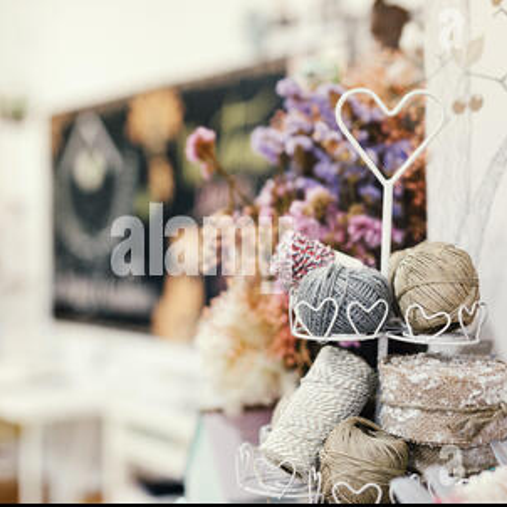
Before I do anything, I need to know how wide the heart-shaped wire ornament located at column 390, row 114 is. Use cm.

About 8.3 cm.

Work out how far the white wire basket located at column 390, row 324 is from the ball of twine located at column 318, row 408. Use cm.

About 8.9 cm.

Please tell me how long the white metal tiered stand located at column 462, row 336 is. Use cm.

About 34.5 cm.

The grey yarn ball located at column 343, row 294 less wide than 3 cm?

No.

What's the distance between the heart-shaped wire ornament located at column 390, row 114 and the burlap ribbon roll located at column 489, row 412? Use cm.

About 26.1 cm.

